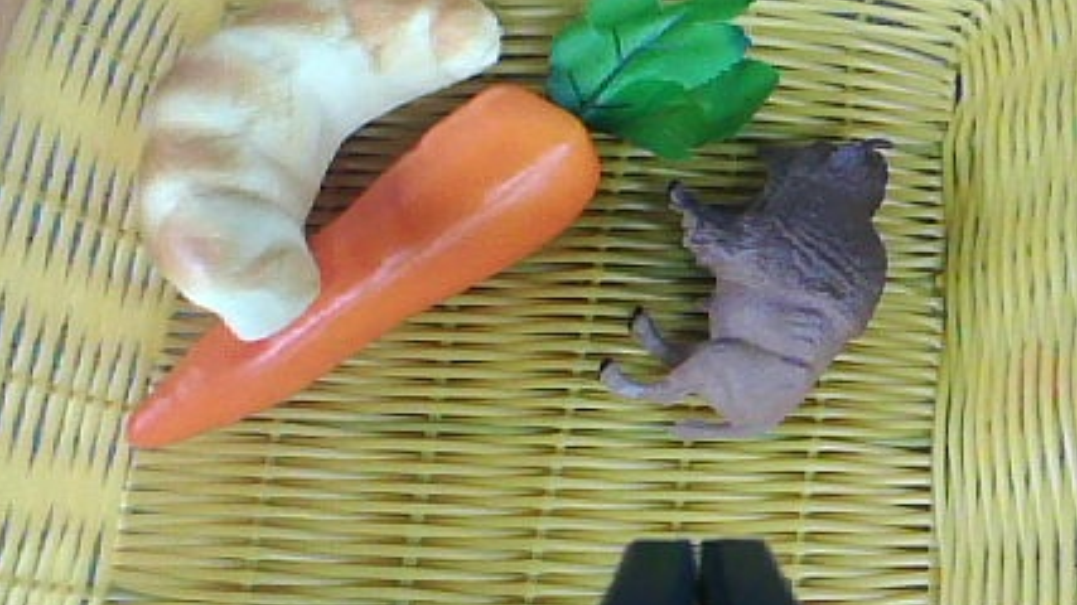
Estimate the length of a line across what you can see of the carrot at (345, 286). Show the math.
True size ≈ 14.2 cm
Opposite edges: (132, 439), (578, 121)
Size in pixels = √((578 - 132)² + (439 - 121)²) = 548 px
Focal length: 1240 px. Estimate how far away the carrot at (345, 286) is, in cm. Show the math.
Distance = focal length × true size / size in pixels = 1240 × 14.2 / 548 = 32.1 cm
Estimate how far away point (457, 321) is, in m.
0.34
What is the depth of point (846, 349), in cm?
34.1
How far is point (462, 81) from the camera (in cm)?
35.0
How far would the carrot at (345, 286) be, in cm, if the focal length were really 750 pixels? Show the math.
Distance = focal length × true size / size in pixels = 750 × 14.2 / 548 = 19.4 cm
